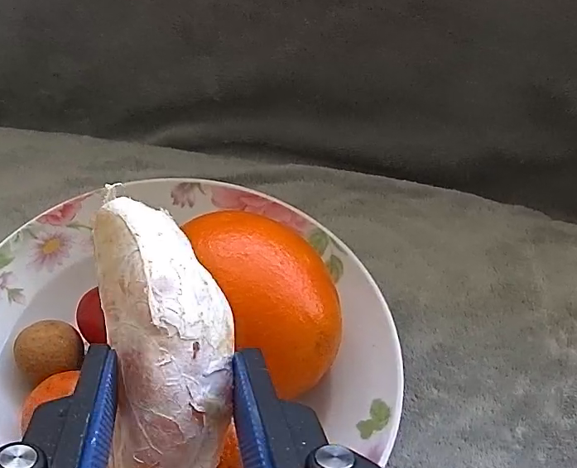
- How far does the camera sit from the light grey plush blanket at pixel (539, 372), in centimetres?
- 22 cm
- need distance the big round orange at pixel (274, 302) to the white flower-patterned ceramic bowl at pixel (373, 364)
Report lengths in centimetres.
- 5 cm
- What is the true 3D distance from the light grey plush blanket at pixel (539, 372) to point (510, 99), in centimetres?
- 14 cm
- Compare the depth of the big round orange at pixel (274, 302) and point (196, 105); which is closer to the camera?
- the big round orange at pixel (274, 302)
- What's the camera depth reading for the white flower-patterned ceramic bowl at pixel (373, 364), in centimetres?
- 19 cm
